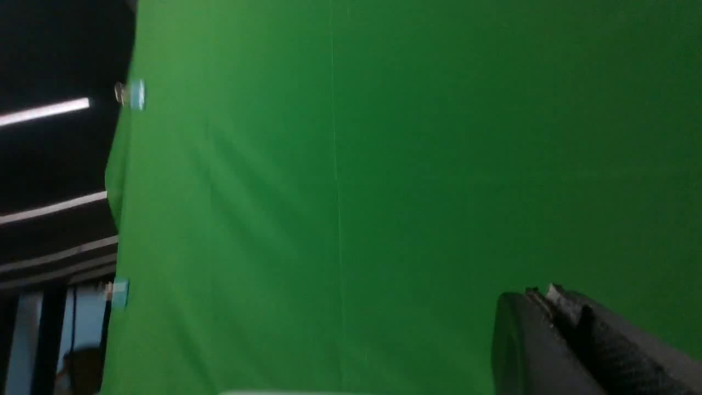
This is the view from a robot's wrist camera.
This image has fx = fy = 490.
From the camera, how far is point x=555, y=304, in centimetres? 10.7
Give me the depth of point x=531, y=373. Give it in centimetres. 8.9
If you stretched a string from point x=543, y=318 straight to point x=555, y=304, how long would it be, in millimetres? 9
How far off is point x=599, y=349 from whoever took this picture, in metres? 0.092
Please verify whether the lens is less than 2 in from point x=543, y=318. no
